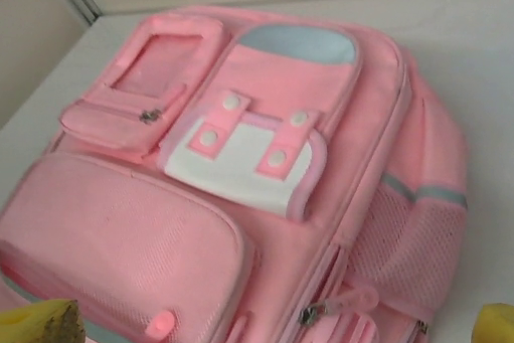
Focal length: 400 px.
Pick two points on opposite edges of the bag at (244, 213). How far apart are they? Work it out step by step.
Actual size ≈ 34.8 cm
Opposite edges: (1, 213), (465, 213)
Size in the image = 465 - 1 = 464 px
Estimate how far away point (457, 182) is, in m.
0.28
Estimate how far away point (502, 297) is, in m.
0.28
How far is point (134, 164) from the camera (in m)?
0.31
